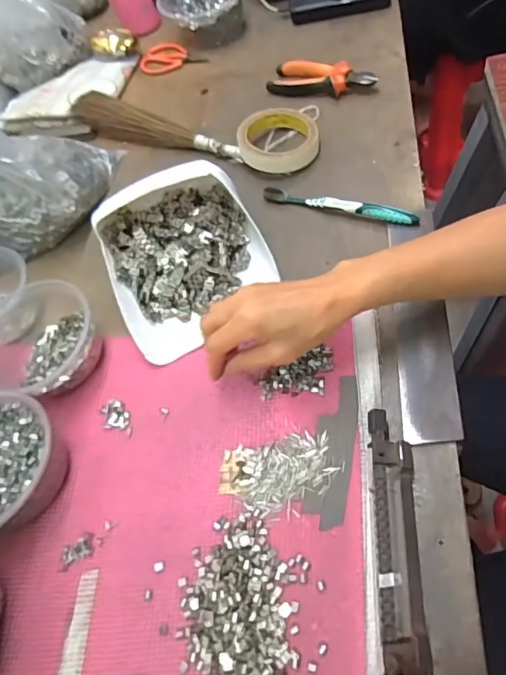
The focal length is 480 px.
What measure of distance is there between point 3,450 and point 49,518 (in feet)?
0.221

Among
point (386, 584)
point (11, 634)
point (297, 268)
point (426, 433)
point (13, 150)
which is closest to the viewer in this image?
point (386, 584)

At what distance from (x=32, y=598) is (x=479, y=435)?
0.452 metres

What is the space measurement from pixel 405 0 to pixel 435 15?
2.64 inches

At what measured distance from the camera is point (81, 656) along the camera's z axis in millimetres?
401

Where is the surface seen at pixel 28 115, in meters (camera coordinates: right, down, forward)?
(-0.303, -0.318, 0.733)

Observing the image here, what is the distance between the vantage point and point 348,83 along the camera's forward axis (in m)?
0.590

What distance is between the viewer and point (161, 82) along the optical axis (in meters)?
0.736

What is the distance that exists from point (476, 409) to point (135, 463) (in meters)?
0.374

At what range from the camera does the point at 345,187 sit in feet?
1.723

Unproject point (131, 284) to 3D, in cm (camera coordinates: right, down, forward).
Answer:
(-11.6, -5.9, 52.6)

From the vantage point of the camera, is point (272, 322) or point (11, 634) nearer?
point (272, 322)

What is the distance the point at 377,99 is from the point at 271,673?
0.606m

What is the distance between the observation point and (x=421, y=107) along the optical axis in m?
1.188

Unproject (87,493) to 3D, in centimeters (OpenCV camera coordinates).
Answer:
(-13.1, 12.8, 45.8)

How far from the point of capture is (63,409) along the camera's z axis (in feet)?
1.646

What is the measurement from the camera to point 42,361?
0.531 metres

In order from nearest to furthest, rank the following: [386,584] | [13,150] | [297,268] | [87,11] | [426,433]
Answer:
[386,584] → [426,433] → [297,268] → [13,150] → [87,11]

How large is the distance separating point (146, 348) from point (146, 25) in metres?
0.596

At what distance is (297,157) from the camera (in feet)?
1.822

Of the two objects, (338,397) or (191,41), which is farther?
(191,41)

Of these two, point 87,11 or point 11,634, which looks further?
point 87,11

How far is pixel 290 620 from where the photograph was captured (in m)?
0.359
